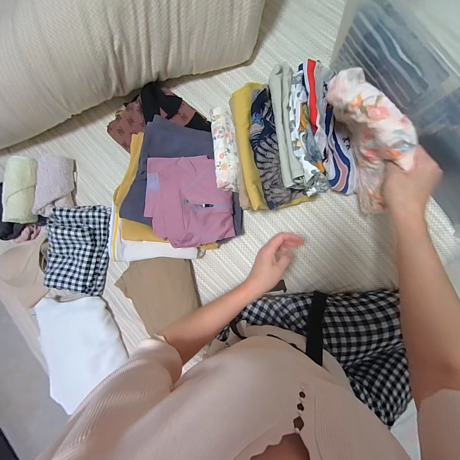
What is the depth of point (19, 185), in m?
0.57
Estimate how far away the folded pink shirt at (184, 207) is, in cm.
51.7
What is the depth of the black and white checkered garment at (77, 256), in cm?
60.8
